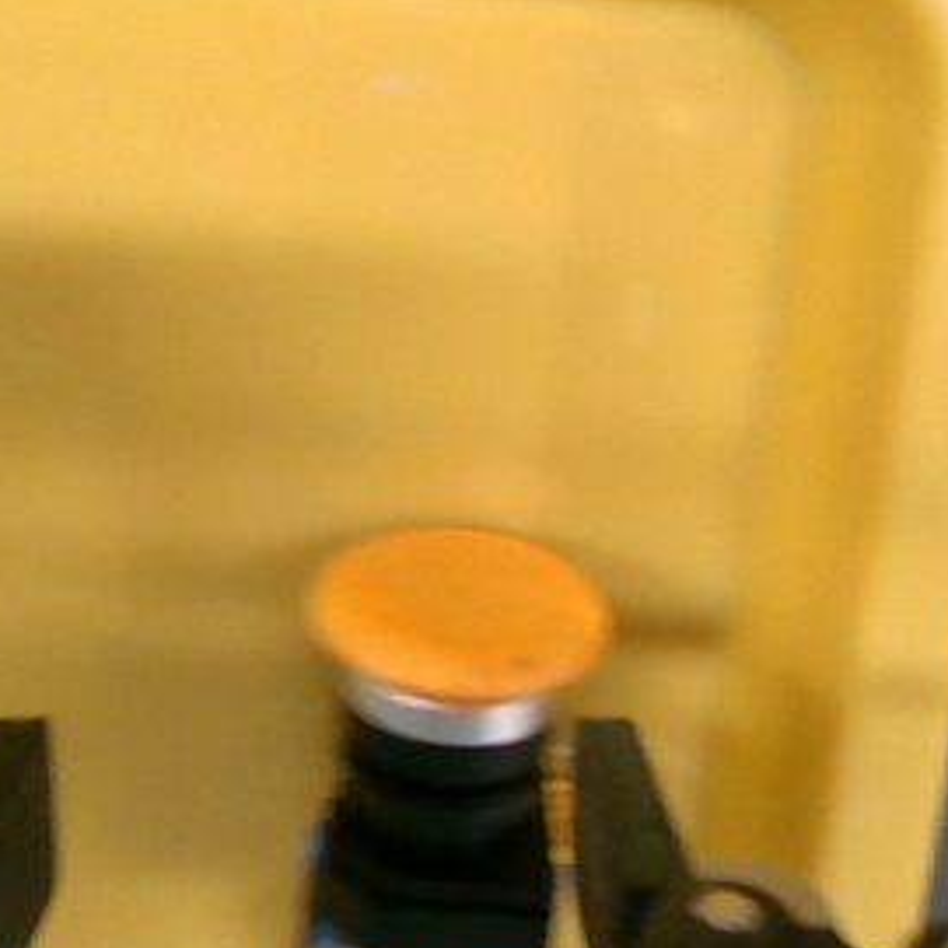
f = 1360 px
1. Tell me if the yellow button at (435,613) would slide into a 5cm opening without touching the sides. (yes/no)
yes
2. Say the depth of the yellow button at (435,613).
7.0in
